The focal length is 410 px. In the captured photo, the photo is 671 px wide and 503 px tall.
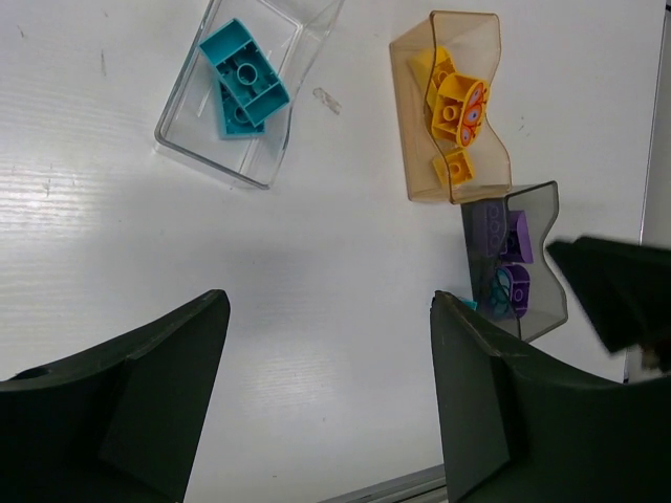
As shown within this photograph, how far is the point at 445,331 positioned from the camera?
12.0cm

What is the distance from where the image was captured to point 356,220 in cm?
39.1

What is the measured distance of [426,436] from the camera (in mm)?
462

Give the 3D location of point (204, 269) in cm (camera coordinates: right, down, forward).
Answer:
(-10.4, 1.2, 32.9)

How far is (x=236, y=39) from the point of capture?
26.2cm

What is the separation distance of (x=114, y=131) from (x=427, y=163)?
273 mm

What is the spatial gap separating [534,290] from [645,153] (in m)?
0.35

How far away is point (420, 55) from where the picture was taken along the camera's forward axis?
0.39 metres

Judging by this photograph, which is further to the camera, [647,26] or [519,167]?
[647,26]

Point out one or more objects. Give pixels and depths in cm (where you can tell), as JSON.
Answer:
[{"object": "dark grey box", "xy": [542, 241]}, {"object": "clear plastic tray", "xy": [241, 144]}, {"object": "purple bricks", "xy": [511, 236], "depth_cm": 44.1}, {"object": "tan box", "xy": [468, 42], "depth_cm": 39.3}]

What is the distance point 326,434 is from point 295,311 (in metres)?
0.13

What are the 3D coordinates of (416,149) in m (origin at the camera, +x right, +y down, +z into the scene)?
(0.081, -0.106, 0.411)

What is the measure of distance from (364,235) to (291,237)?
74 mm

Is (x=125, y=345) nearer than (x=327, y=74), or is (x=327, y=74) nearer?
(x=125, y=345)

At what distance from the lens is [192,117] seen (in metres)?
0.31

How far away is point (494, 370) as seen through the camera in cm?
8.1

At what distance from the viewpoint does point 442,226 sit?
0.44 meters

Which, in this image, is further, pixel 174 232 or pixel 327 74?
pixel 327 74
